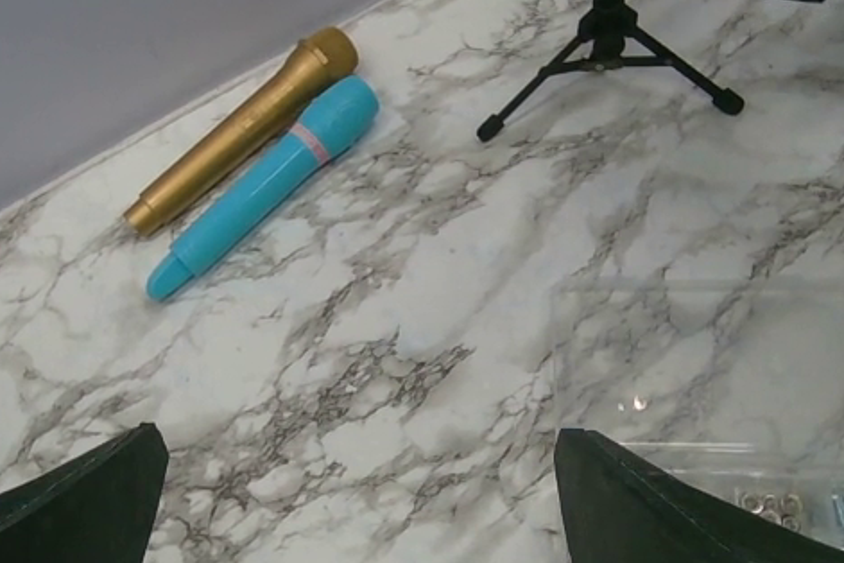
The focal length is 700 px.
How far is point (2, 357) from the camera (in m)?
0.556
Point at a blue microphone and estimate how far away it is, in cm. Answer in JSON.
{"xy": [267, 181], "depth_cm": 54.2}
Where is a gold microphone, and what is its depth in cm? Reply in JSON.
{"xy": [242, 129], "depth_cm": 56.2}
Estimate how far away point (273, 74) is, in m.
0.622
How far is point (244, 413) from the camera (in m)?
0.509
